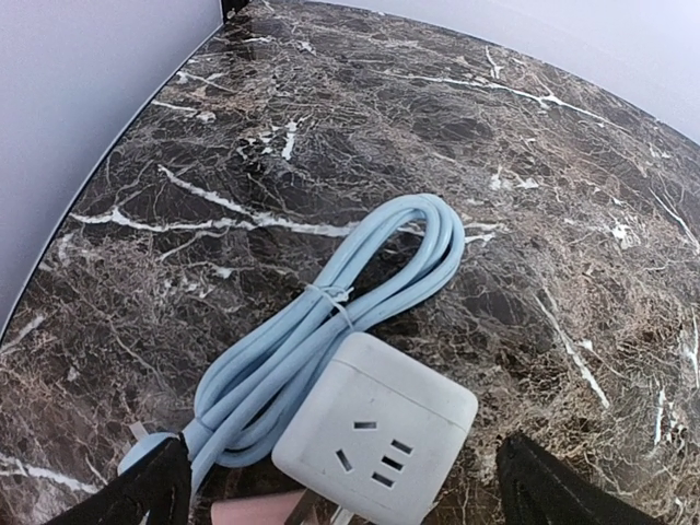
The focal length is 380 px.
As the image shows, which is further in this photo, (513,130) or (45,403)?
(513,130)

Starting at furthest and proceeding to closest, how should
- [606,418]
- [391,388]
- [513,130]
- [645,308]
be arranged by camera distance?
[513,130], [645,308], [606,418], [391,388]

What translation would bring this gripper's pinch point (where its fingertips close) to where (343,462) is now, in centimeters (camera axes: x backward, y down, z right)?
(-1.7, 1.0, -0.1)

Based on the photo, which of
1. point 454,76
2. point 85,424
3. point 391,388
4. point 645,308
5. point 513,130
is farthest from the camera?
point 454,76

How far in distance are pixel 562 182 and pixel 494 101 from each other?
0.10 metres

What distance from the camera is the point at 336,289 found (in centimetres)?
16.5

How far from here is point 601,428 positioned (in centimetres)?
17.0

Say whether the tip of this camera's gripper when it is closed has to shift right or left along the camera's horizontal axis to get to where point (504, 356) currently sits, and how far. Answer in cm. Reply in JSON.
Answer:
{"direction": "right", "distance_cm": 8.7}

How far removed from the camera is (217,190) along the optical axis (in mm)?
226

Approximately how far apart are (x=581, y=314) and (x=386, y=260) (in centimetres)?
13.2

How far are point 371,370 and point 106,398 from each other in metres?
0.14

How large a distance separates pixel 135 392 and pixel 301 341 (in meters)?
0.09

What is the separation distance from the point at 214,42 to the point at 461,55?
9.83 inches

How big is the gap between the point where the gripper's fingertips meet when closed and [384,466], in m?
0.02

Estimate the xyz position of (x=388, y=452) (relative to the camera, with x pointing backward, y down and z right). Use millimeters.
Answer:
(-111, 61, 16)

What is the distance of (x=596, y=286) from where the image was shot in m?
0.21

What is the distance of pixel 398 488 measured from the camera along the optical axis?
10.6 centimetres

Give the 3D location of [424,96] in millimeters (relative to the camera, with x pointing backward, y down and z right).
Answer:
(-288, -140, 70)

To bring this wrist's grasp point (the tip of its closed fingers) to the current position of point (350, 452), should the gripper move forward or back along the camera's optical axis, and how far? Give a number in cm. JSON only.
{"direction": "forward", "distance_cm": 1.9}

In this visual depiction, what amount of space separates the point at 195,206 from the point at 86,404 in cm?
13.3

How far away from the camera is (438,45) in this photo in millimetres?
338

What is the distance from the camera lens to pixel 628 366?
0.619 ft

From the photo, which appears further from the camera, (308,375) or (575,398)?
(575,398)

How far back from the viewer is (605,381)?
0.18 meters

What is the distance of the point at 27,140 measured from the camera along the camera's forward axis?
198 mm

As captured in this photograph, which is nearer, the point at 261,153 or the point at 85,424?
the point at 85,424

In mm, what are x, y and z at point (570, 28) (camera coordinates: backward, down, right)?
(-331, -282, 276)
